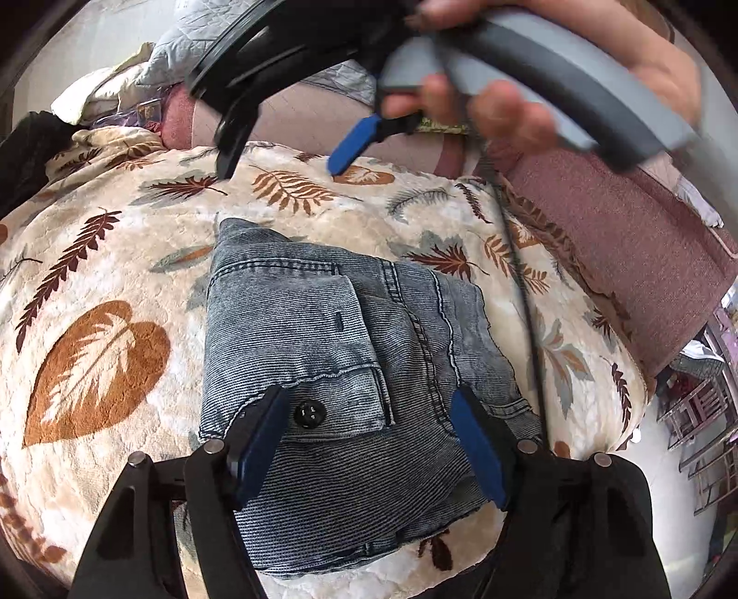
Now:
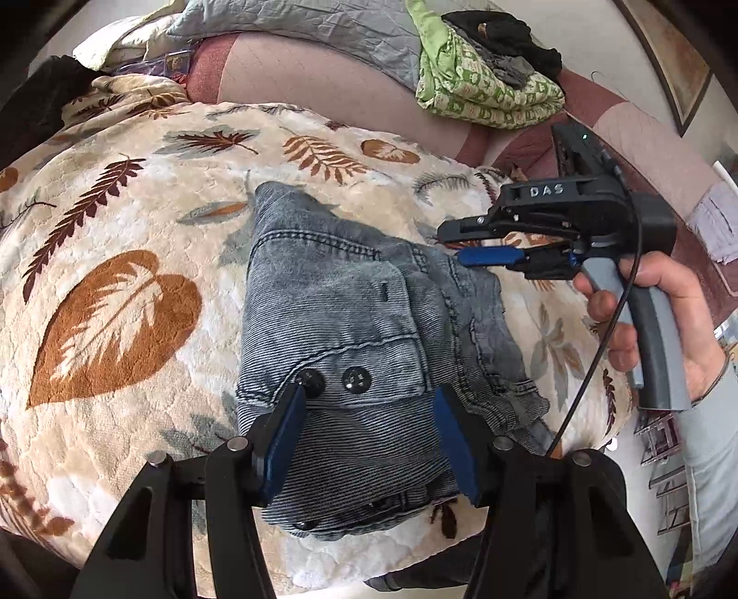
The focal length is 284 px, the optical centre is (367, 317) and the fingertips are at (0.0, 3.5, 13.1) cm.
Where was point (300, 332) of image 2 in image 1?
[248, 367]
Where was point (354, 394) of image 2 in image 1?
[307, 428]
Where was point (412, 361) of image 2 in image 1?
[370, 392]
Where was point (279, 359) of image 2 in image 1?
[228, 396]
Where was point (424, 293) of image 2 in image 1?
[388, 317]
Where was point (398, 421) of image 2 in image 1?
[358, 460]
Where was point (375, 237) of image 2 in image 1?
[335, 253]
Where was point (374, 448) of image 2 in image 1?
[330, 488]
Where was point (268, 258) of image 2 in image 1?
[218, 297]
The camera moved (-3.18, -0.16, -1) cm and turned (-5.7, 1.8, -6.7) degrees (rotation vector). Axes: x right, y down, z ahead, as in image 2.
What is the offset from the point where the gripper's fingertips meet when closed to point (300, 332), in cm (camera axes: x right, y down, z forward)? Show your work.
Match in image 1: (248, 367)
Lens distortion: too large to triangulate
Depth by eye ≈ 13.5 cm
Right of the camera = (x - centre x) · depth / focal length = (300 - 367) · 13.5 / 284 = -3.2 cm
Down from the camera = (y - centre y) · depth / focal length = (332 - 317) · 13.5 / 284 = 0.7 cm
From the fingertips = (right, down, depth) - fingertips = (-3.2, 0.7, 13.5) - (0.0, 3.5, 13.1) = (-3.2, -2.8, 0.4) cm
Between the fingers? no
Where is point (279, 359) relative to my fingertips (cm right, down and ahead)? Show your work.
Match in image 1: (228, 396)
Lens distortion: too large to triangulate
Depth by eye ≈ 12.8 cm
Right of the camera ≈ -4.2 cm
Down from the camera ≈ 2.0 cm
From the fingertips = (right, down, depth) - fingertips = (-4.2, 2.0, 12.8) - (0.0, 3.5, 13.1) = (-4.2, -1.5, -0.3) cm
Between the fingers? maybe
